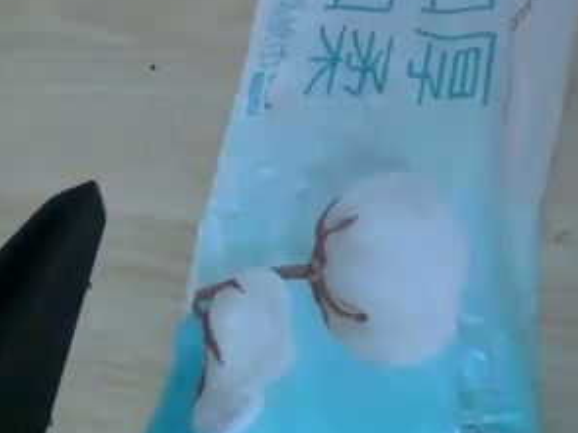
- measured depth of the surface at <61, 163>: 32.6 cm
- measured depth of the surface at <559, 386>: 22.3 cm
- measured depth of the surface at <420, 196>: 17.4 cm
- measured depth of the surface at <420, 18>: 19.4 cm
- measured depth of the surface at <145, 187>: 30.4 cm
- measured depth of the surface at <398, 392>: 16.2 cm
